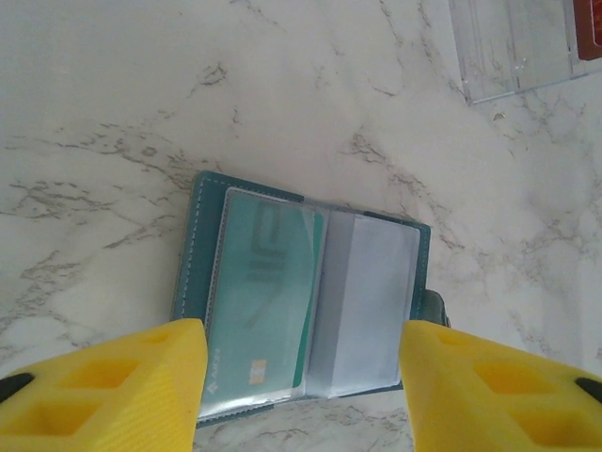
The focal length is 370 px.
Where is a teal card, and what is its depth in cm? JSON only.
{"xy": [260, 308], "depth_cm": 16.0}
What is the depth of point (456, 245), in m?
0.259
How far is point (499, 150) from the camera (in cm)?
28.4
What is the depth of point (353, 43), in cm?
20.2
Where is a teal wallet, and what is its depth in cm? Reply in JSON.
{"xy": [304, 287], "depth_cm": 17.5}
